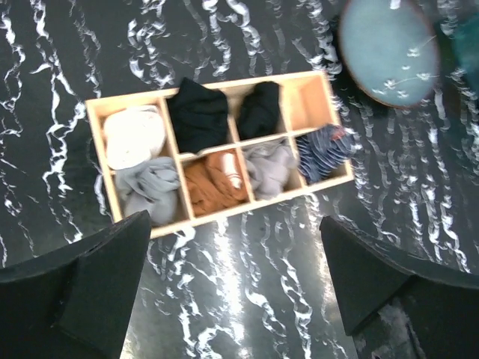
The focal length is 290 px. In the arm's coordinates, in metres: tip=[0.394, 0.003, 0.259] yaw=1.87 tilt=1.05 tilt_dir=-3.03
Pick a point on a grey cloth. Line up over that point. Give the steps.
Grey cloth: at (147, 186)
Spot straight below the gripper: (185, 224)
Error right in the picture ≈ -0.043 m
Error up in the picture ≈ 0.040 m
Picture right, in the arm's axes = (cos(yaw), sin(yaw)) = (cos(1.87), sin(1.87)) = (-0.295, 0.956)
Picture up, in the arm's axes = (-sin(yaw), cos(yaw)) = (-0.956, -0.295)
Move = error right × picture right + error up × picture up = -0.043 × (-0.295, 0.956) + 0.040 × (-0.956, -0.295) = (-0.026, -0.053) m
Goal = tip + move = (0.394, 0.003) + (-0.026, -0.053) = (0.368, -0.050) m
Distance to move = √((-0.026)² + (-0.053)²) = 0.059 m
Lined up before moving (within 0.02 m)? 0.059 ≥ 0.02, so no
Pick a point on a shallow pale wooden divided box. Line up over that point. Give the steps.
Shallow pale wooden divided box: at (304, 95)
Spot straight below the gripper: (185, 224)
Error right in the picture ≈ 0.171 m
Error up in the picture ≈ 0.192 m
Picture right, in the arm's axes = (cos(yaw), sin(yaw)) = (cos(1.87), sin(1.87)) = (-0.295, 0.956)
Picture up, in the arm's axes = (-sin(yaw), cos(yaw)) = (-0.956, -0.295)
Move = error right × picture right + error up × picture up = 0.171 × (-0.295, 0.956) + 0.192 × (-0.956, -0.295) = (-0.234, 0.107) m
Goal = tip + move = (0.394, 0.003) + (-0.234, 0.107) = (0.160, 0.110) m
Distance to move = √((-0.234)² + 0.107²) = 0.257 m
Lined up before moving (within 0.02 m)? 0.257 ≥ 0.02, so no
